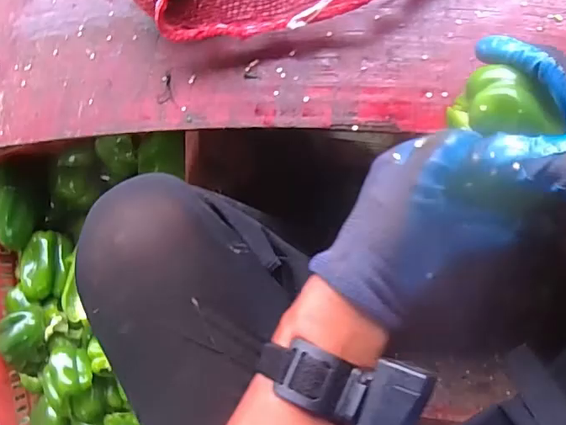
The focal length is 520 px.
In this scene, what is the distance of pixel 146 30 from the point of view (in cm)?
48.8

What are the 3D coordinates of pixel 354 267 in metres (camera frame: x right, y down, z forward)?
(0.041, 0.032, 0.294)

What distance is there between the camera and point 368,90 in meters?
0.431

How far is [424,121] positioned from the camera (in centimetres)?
41.4

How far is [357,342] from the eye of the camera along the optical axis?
29.8 centimetres

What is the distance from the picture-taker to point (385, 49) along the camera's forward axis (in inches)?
17.05

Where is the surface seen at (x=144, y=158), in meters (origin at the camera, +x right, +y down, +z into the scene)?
(-0.161, -0.064, 0.575)

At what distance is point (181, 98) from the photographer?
18.42 inches

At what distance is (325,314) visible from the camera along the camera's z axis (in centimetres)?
29.5

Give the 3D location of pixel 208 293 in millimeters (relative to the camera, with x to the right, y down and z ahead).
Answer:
(-49, 50, 333)

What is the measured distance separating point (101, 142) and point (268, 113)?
0.794ft

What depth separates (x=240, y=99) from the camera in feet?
1.491

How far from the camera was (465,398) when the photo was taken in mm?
679
